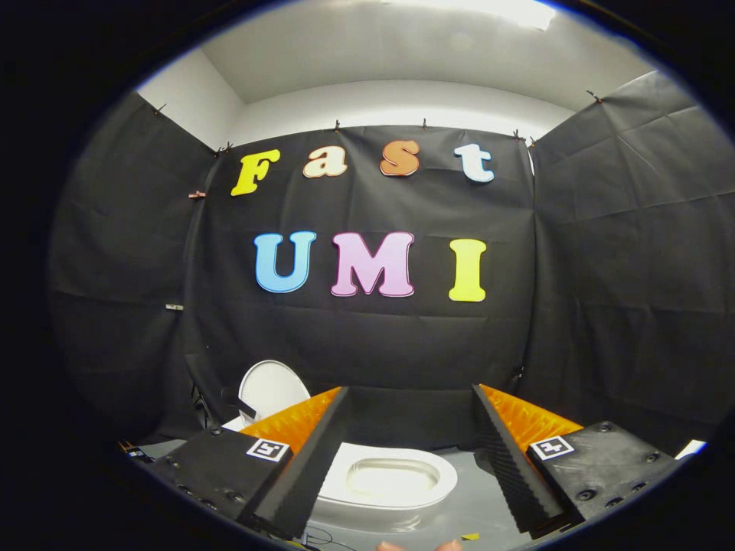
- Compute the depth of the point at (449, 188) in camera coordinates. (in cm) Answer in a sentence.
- Seen from the camera, the point at (449, 188) lies at a depth of 112.7 centimetres.
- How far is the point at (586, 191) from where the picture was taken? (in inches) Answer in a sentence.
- Along the camera's viewing axis, the point at (586, 191) is 25.1 inches out.
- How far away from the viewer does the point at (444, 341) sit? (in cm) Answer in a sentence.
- The camera sees the point at (444, 341) at a depth of 104.1 centimetres.
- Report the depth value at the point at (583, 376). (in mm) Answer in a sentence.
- The point at (583, 376) appears at a camera distance of 591 millimetres.
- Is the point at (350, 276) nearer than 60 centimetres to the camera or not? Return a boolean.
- false
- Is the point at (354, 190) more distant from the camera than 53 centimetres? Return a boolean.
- true
